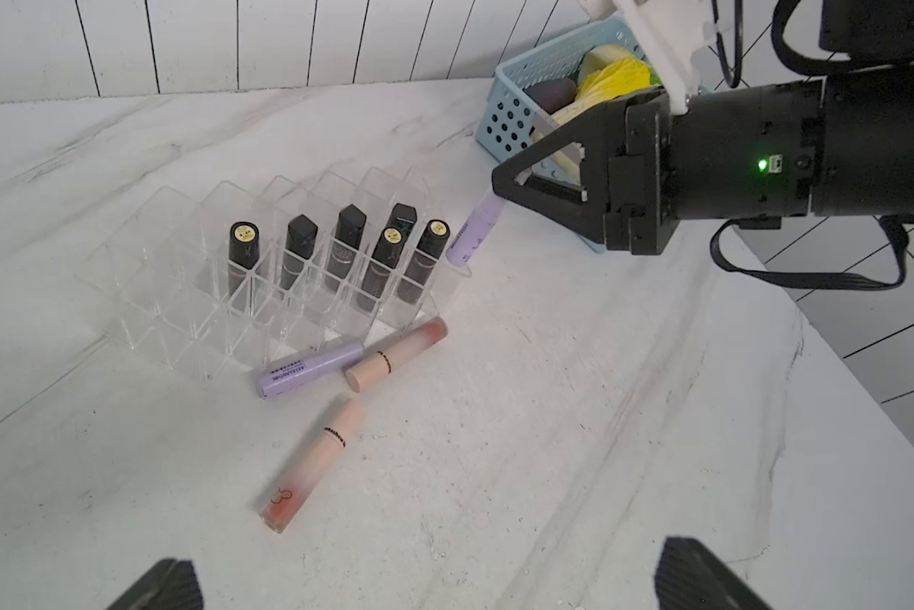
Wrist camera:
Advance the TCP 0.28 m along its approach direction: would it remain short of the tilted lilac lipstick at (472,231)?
No.
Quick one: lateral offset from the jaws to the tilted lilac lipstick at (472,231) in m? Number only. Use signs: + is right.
0.043
